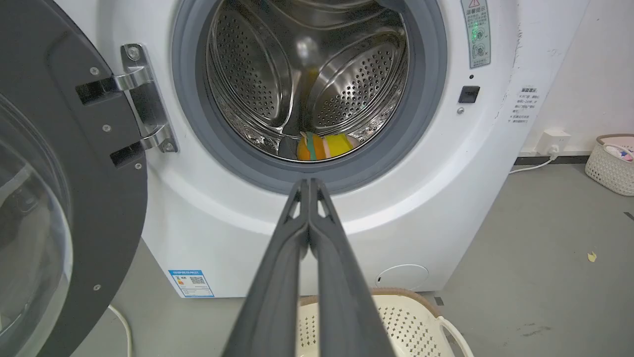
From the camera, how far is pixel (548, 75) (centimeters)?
28.0 cm.
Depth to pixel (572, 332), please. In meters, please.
0.510 m.
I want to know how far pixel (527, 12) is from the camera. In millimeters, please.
Its depth is about 241 mm.
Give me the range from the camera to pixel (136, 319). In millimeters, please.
Somewhere near 542 mm.
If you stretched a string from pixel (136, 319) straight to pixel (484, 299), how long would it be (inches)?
roughly 32.3 in
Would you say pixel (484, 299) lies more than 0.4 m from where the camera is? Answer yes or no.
Yes
